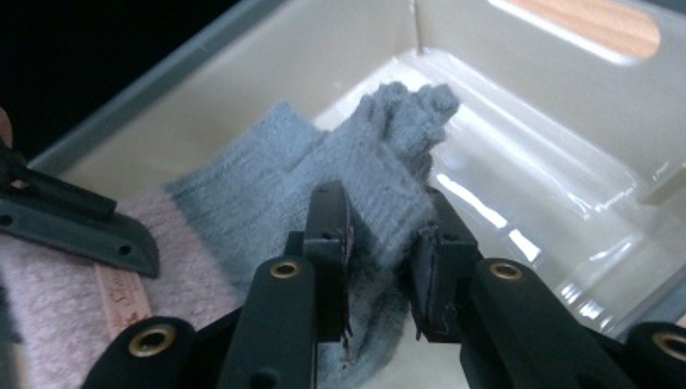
nearest to cam (the spot at 649,131|the spot at 489,316):
The spot at 489,316
the spot at 674,102 depth:
14 cm
estimated depth of the spot at 367,343:
9 cm
the spot at 34,321 z-depth:
8 cm
estimated 3D distance, the spot at 489,316 to the spot at 299,199:
8 cm
closest between the spot at 299,199 and the spot at 467,124:
The spot at 299,199
Euclidean distance the spot at 649,131 to the spot at 34,321:
22 cm
